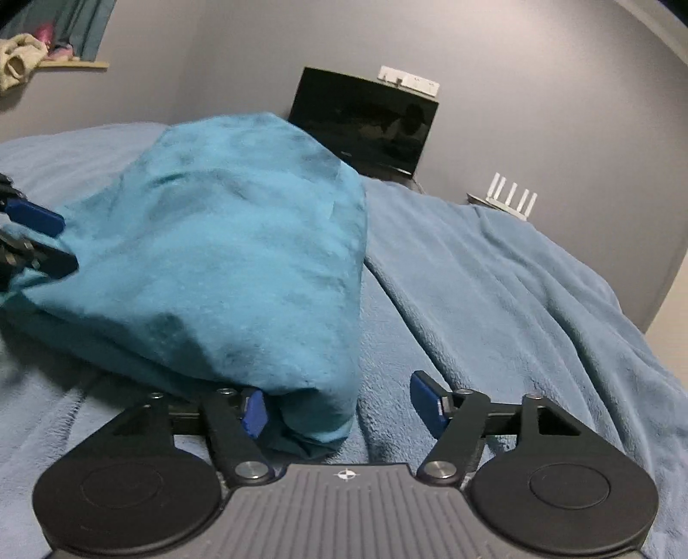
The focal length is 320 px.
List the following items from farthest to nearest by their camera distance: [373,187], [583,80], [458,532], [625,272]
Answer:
[625,272] → [583,80] → [373,187] → [458,532]

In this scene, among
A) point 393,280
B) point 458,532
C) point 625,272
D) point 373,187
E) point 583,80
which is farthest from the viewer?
point 625,272

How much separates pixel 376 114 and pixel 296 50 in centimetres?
75.5

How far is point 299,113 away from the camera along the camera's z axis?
1.488 m

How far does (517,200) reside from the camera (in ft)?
5.046

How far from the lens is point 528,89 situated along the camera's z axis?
130.0 cm

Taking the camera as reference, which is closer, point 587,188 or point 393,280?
point 393,280

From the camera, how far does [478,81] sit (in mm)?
1365

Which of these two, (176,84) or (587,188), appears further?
(176,84)

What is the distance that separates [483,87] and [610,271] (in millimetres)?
1325

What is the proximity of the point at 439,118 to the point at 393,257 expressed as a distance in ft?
4.873

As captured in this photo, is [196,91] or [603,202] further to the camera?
[196,91]

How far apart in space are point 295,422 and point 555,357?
326 mm

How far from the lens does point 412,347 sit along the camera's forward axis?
0.883 ft

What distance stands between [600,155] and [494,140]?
0.682m

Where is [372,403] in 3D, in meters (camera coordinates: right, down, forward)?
(0.014, 0.067, 0.205)

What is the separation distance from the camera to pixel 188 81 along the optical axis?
5.566 feet

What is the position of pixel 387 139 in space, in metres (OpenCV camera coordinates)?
(0.183, -0.812, 1.477)

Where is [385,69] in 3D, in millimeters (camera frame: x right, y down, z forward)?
(189, -1296, 1464)

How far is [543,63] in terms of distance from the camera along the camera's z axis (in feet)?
3.958

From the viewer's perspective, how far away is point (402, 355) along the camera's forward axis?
0.843 ft

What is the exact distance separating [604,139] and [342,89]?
1.526m

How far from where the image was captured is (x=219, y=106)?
5.668ft
